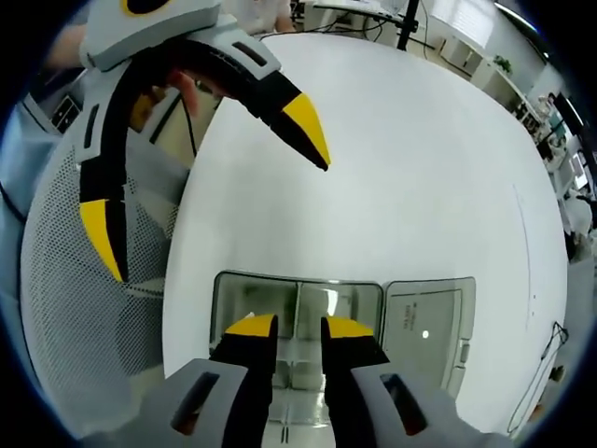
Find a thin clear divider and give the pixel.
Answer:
(296,296)

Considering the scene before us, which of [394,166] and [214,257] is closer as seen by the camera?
[214,257]

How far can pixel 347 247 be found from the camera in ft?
0.577

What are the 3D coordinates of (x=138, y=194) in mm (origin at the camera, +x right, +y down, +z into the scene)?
(-168, -35, 154)

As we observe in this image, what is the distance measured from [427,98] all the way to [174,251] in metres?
0.472

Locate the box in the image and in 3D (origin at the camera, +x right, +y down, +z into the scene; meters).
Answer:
(232, 294), at (-0.059, 0.059, 0.162)

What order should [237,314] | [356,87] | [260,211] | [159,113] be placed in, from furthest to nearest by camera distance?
1. [159,113]
2. [356,87]
3. [260,211]
4. [237,314]

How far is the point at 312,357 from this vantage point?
145 millimetres

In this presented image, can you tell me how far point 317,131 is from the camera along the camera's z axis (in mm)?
108

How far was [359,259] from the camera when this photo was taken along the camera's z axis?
17.2 centimetres

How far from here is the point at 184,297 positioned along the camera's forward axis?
160 mm

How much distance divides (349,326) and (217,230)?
147 mm

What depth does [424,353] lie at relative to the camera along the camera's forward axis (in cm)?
12.1

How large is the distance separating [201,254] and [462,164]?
0.363m

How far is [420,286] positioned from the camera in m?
0.133

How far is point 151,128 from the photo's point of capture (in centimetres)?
113.7

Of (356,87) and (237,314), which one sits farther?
(356,87)

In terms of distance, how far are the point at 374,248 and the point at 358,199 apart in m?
0.052

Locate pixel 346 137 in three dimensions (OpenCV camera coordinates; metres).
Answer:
(0.056, -0.108, 0.215)
